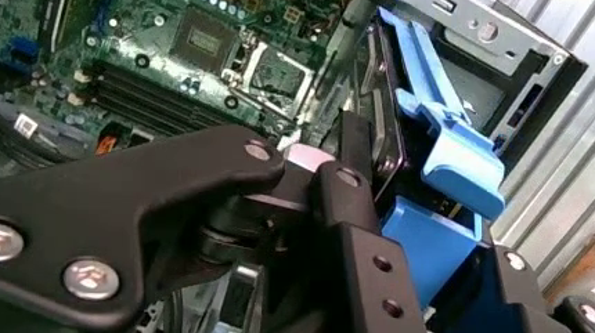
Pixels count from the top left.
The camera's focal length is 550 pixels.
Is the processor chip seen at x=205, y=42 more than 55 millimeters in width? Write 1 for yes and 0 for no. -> 0
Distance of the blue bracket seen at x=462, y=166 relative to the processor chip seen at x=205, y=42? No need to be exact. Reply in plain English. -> From the processor chip seen at x=205, y=42 to the blue bracket seen at x=462, y=166 it is 34 centimeters.
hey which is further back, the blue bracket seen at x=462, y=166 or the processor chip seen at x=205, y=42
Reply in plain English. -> Between the blue bracket seen at x=462, y=166 and the processor chip seen at x=205, y=42, the greater distance from the camera belongs to the processor chip.
